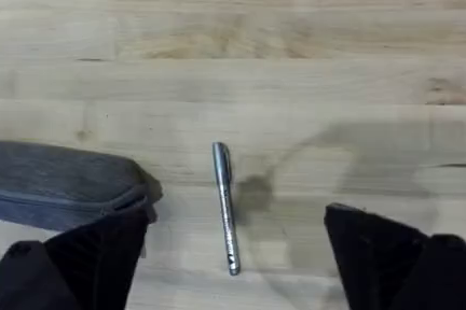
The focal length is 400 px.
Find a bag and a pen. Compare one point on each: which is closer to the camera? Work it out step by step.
Bag: at (35, 185), depth: about 36.7 cm
Pen: at (225, 207), depth: about 41.5 cm
Comparison: 36.7 < 41.5
Closer to the camera: bag
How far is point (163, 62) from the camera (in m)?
0.425
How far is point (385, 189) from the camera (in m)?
0.396
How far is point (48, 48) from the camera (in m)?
0.446
